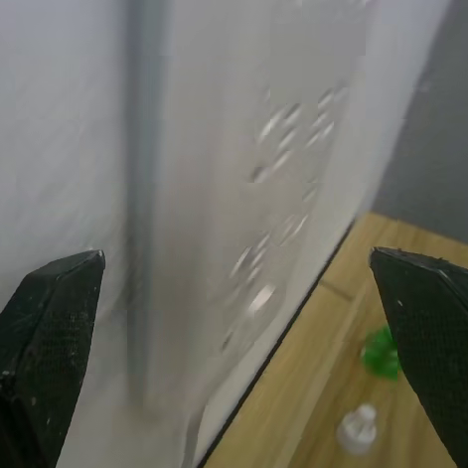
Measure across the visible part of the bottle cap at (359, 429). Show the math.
Real size ≈ 3.2 cm
Edges: (337, 429), (377, 429)
Size in pixels = 377 - 337 = 40 px
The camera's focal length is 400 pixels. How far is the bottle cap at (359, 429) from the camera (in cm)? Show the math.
Depth = focal length * real size / size in pixels = 400 * 3.2 / 40 = 32.0 cm
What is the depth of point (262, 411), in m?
0.334
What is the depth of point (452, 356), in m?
0.069
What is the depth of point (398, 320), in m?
0.088
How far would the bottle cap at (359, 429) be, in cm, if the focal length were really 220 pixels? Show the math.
Depth = focal length * real size / size in pixels = 220 * 3.2 / 40 = 17.6 cm
